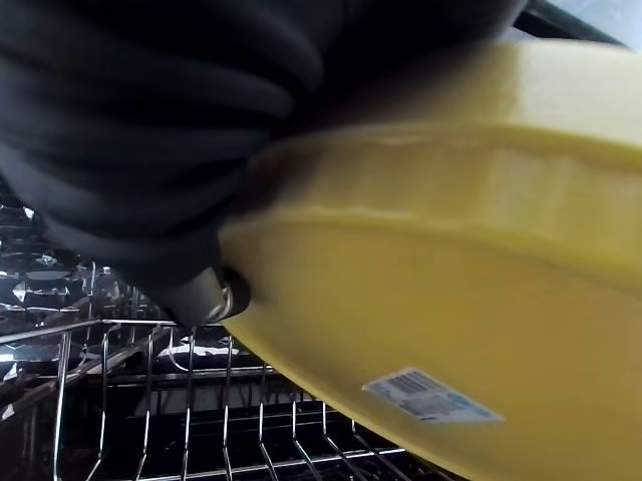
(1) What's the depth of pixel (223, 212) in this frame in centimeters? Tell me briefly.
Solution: From where the picture was taken, pixel (223, 212) is about 7.1 cm away.
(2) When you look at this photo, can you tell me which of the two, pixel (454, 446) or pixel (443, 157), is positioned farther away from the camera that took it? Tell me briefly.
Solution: Of the pair pixel (454, 446) and pixel (443, 157), the one farther out is pixel (454, 446).
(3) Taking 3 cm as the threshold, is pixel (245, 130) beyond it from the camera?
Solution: yes
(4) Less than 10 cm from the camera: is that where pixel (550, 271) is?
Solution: yes
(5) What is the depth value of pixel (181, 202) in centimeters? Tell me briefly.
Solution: The range from the camera to pixel (181, 202) is 6.2 cm.
